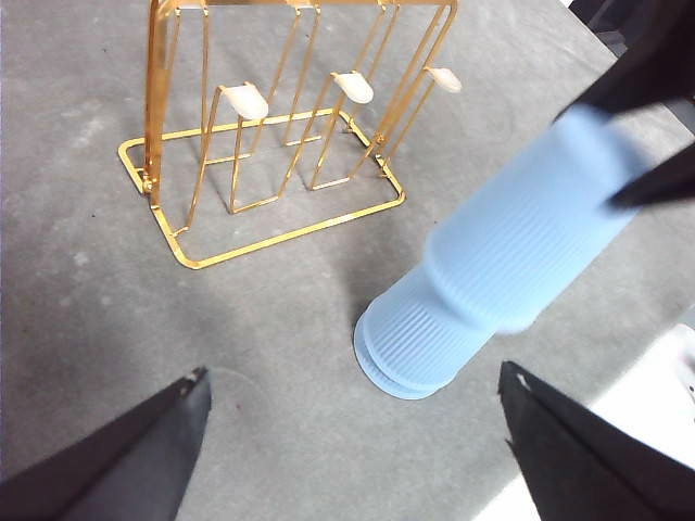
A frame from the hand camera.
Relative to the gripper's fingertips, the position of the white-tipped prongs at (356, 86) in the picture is higher.
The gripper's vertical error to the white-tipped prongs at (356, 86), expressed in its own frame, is 7 cm up.
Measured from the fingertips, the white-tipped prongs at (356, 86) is 25 cm away.
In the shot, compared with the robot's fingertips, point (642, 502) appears lower.
